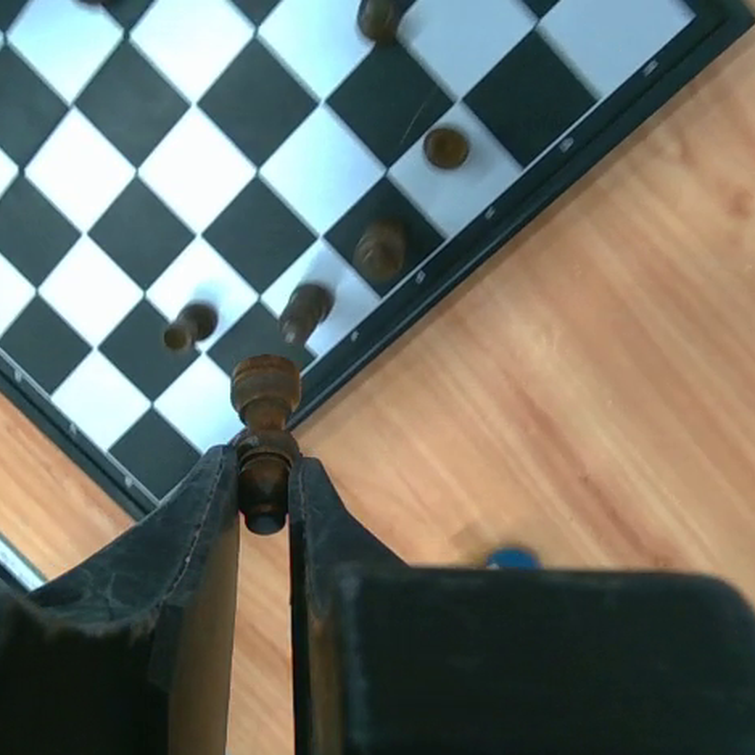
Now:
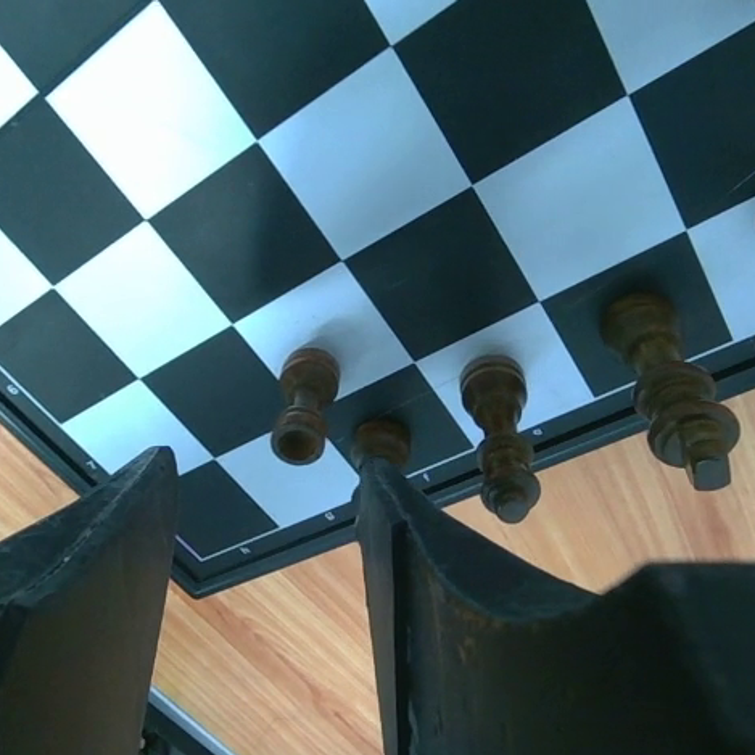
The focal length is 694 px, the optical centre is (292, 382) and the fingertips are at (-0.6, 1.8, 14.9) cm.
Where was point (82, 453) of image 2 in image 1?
[65, 419]
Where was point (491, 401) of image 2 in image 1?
[303, 313]
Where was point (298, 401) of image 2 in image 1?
[197, 341]
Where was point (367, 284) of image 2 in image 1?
[218, 247]
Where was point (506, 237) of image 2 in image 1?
[288, 199]
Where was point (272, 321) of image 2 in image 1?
[167, 285]
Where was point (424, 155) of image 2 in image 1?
[227, 159]
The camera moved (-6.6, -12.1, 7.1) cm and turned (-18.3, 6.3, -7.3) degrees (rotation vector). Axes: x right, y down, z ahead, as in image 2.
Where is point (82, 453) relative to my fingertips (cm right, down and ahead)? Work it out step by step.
In image 1: (65, 419)
Lens distortion: small
With the camera's turn undone = (65, 419) rotated by (18.3, -6.3, 7.3) degrees = (-24, 152)
Shift in y = 152 - 453 = -301 px
Pixels from centre = 152 - 382 = -230 px
Depth = (focal length × move down - pixels from centre × move ahead) / shift = (694 × (-12.1) - (-230) × 7.1) / (-301) = (-8397.4 - (-1633)) / (-301) = -6764.4 / (-301) = 22.5 cm
Right of the camera = (x - centre x) × depth / focal length = (82 - 292) × 22.5 / 694 = -6.8 cm
Down from the camera = (y - centre y) × depth / focal length = (453 - 382) × 22.5 / 694 = 2.3 cm
From the fingertips = (right, down, depth) - fingertips = (-6.8, 2.3, 22.5) - (-0.6, 1.8, 14.9) = (-6.2, 0.5, 7.6) cm
Would the fingertips close on that exact spot? no
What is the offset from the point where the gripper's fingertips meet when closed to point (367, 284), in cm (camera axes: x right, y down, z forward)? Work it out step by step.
In image 1: (218, 247)
Lens distortion: small
With the camera's turn undone = (218, 247) rotated by (18.3, -6.3, 7.3) degrees = (160, -28)
Shift in y = -28 - 284 = -312 px
Pixels from centre = -28 - 382 = -410 px
Depth = (focal length × move down - pixels from centre × move ahead) / shift = (694 × (-12.1) - (-410) × 7.1) / (-312) = (-8397.4 - (-2911)) / (-312) = -5486.4 / (-312) = 17.6 cm
Right of the camera = (x - centre x) × depth / focal length = (367 - 292) × 17.6 / 694 = 1.9 cm
Down from the camera = (y - centre y) × depth / focal length = (284 - 382) × 17.6 / 694 = -2.5 cm
From the fingertips = (right, down, depth) - fingertips = (1.9, -2.5, 17.6) - (-0.6, 1.8, 14.9) = (2.5, -4.3, 2.7) cm
Would the fingertips close on that exact spot? no
